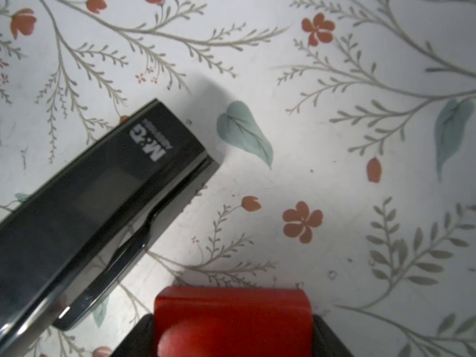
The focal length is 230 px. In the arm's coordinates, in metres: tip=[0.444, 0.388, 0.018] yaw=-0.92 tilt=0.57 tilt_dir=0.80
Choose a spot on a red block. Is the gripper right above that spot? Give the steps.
Red block: at (233, 335)
Going straight down, the gripper lands at: (234, 328)
Error right in the image ≈ 0.000 m
Error up in the image ≈ 0.002 m
Image right, in the arm's axes = (cos(yaw), sin(yaw)) = (cos(-0.92), sin(-0.92)) = (0.606, -0.796)
Image up, in the arm's axes = (-sin(yaw), cos(yaw)) = (0.796, 0.606)
Move = error right × image right + error up × image up = 0.000 × (0.606, -0.796) + 0.002 × (0.796, 0.606) = (0.002, 0.001) m
Target = tip + move = (0.444, 0.388) + (0.002, 0.001) = (0.446, 0.389) m
Distance to move = √(0.002² + 0.001²) = 0.002 m
Lined up (within 0.02 m)? 0.002 < 0.02, so yes
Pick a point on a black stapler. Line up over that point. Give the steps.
Black stapler: at (26, 281)
Going straight down, the gripper lands at: (234, 328)
Error right in the image ≈ -0.056 m
Error up in the image ≈ 0.026 m
Image right, in the arm's axes = (cos(yaw), sin(yaw)) = (cos(-0.92), sin(-0.92)) = (0.606, -0.796)
Image up, in the arm's axes = (-sin(yaw), cos(yaw)) = (0.796, 0.606)
Move = error right × image right + error up × image up = -0.056 × (0.606, -0.796) + 0.026 × (0.796, 0.606) = (-0.013, 0.060) m
Target = tip + move = (0.444, 0.388) + (-0.013, 0.060) = (0.431, 0.448) m
Distance to move = √((-0.013)² + 0.060²) = 0.061 m
Lined up before moving (within 0.02 m)? 0.061 ≥ 0.02, so no
